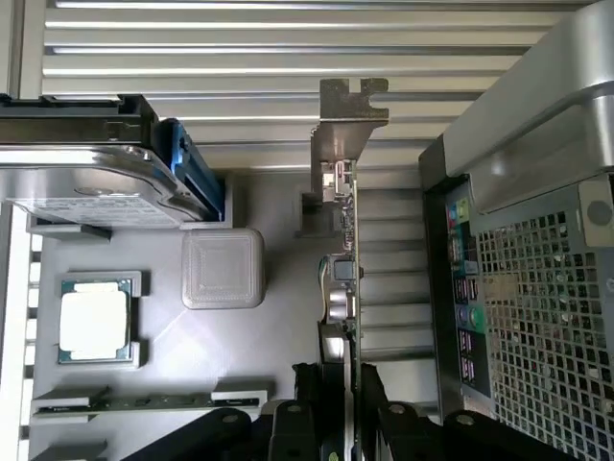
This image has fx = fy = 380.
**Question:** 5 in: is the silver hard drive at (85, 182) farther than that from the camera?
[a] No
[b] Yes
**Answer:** [b] Yes

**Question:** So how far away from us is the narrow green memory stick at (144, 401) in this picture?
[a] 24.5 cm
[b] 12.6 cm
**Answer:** [a] 24.5 cm

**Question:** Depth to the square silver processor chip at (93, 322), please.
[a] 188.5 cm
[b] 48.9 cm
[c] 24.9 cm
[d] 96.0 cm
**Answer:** [c] 24.9 cm

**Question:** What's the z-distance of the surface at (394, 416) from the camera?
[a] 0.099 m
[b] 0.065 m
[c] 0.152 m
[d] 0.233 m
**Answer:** [a] 0.099 m

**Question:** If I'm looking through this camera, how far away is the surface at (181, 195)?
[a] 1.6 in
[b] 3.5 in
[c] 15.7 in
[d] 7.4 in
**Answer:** [d] 7.4 in

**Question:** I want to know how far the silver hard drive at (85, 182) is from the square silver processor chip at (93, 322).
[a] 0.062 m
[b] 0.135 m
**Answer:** [b] 0.135 m

